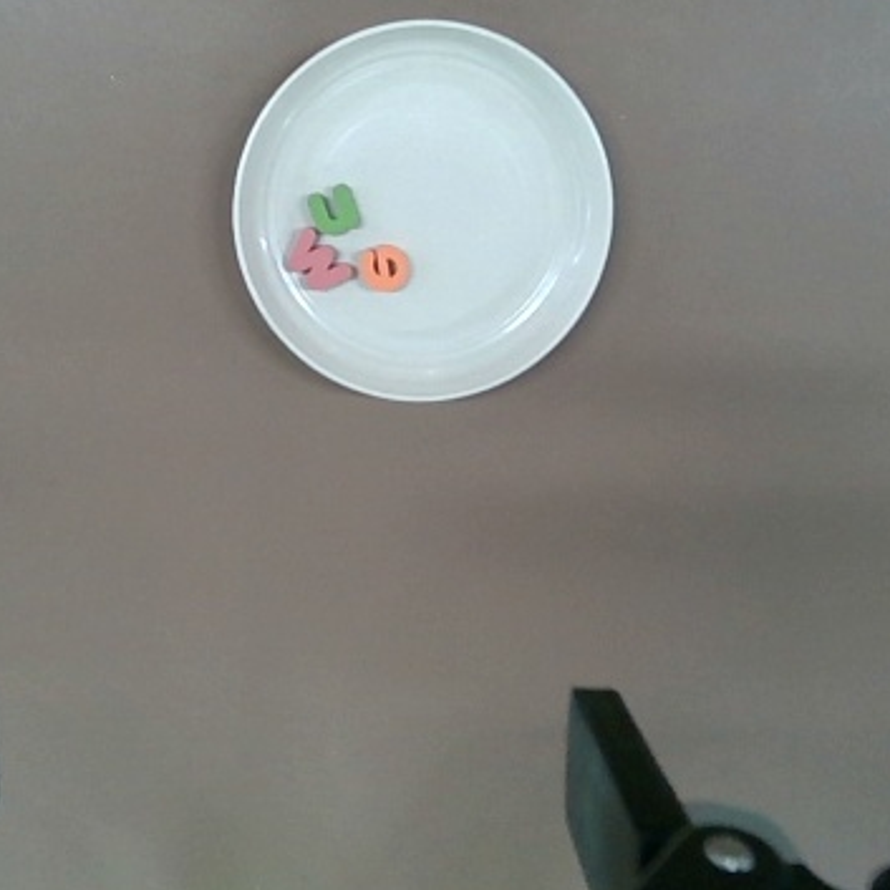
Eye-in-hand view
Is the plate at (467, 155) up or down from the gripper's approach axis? Go up.
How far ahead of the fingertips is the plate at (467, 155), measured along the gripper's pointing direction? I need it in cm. Close to 37.4 centimetres.
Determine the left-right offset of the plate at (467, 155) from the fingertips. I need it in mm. Just about 75 millimetres to the right.
